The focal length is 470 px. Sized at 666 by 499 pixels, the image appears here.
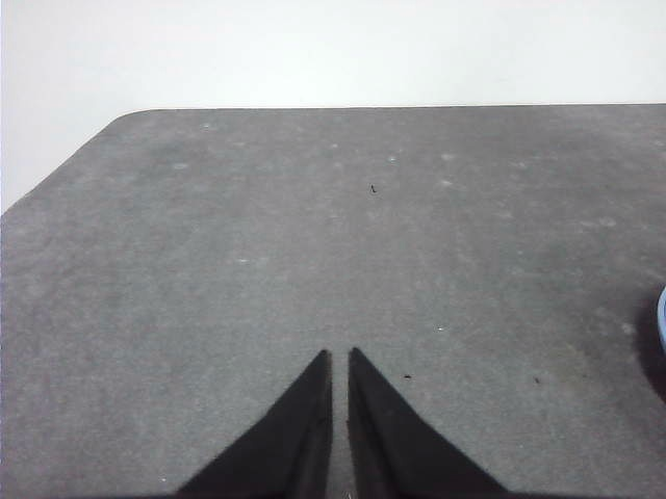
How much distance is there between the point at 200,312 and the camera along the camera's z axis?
32.0cm

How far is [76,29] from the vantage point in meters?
0.64

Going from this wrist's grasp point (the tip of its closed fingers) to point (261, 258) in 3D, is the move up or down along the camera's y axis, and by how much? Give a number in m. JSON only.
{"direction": "up", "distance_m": 0.023}

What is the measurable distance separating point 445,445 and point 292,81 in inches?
26.87

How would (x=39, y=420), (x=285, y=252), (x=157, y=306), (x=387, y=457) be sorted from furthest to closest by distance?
(x=285, y=252) → (x=157, y=306) → (x=39, y=420) → (x=387, y=457)

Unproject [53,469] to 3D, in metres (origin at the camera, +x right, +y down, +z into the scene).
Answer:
(-0.136, 0.104, 0.224)

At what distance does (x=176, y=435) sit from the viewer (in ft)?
0.79

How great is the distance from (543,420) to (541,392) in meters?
0.02

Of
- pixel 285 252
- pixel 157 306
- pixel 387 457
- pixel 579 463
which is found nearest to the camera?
pixel 387 457

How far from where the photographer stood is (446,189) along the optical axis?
476 millimetres

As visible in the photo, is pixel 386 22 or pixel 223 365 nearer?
pixel 223 365

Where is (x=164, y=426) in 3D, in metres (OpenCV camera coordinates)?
(-0.090, 0.091, 0.244)

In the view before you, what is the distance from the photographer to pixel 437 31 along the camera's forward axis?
26.11 inches

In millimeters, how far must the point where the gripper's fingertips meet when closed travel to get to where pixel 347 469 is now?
126

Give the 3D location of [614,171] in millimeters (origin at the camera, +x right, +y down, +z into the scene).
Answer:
(294, -85, 511)

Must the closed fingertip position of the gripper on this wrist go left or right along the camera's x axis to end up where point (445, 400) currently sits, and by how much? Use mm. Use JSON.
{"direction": "right", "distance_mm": 56}

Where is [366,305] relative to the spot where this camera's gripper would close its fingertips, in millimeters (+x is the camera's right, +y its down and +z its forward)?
(17, 9, 202)

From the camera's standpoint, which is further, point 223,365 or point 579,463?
point 223,365

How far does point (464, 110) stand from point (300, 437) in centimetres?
68.5

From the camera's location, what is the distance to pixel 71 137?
717 mm

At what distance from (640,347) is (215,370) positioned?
0.840 ft

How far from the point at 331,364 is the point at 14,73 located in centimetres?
67.4

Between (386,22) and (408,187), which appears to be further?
(386,22)

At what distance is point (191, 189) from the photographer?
479 millimetres

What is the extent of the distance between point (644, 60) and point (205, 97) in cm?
64.7

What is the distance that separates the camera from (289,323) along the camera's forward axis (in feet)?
1.01

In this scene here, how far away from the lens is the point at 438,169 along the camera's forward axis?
0.52 metres
